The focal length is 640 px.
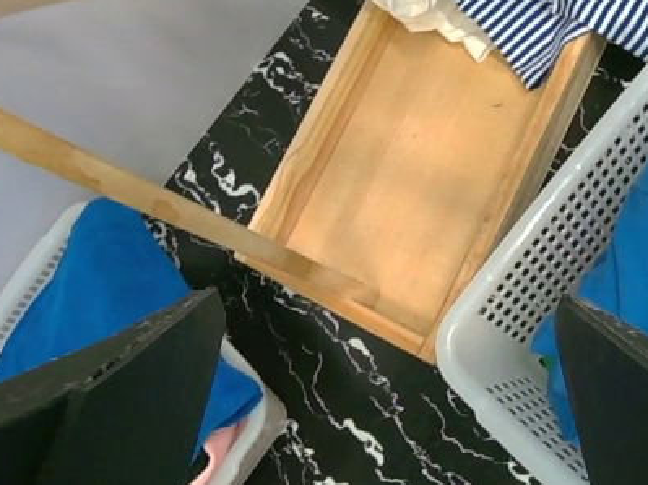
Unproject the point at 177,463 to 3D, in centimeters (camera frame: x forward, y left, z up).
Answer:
(12.4, 2.7, -4.2)

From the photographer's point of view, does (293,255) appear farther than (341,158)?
No

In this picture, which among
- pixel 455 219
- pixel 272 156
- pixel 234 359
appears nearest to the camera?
pixel 234 359

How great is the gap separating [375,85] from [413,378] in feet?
1.000

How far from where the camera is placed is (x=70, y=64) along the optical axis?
2.073 feet

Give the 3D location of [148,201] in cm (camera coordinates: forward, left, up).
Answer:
(36.4, 9.6, 2.3)

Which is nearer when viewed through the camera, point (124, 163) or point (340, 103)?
point (340, 103)

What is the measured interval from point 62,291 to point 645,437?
614 mm

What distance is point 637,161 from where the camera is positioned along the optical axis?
455 millimetres

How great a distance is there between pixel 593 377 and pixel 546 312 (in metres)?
0.399

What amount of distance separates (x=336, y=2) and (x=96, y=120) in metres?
0.298

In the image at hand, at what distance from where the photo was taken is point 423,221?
58.9 centimetres

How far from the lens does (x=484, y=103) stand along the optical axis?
58.9 centimetres

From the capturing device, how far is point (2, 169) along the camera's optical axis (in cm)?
65.1

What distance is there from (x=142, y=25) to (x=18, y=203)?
223 millimetres

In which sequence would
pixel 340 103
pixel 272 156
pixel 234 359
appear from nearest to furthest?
pixel 234 359, pixel 340 103, pixel 272 156

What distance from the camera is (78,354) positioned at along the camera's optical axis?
10.3 centimetres

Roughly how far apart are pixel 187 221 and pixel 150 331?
0.909ft

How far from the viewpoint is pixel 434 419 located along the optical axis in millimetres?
537

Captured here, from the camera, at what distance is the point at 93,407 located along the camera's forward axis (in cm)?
9.0

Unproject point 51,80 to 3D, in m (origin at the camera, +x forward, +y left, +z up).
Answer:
(0.629, 0.259, 0.156)

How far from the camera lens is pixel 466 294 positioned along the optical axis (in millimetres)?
442

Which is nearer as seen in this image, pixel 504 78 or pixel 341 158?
pixel 504 78
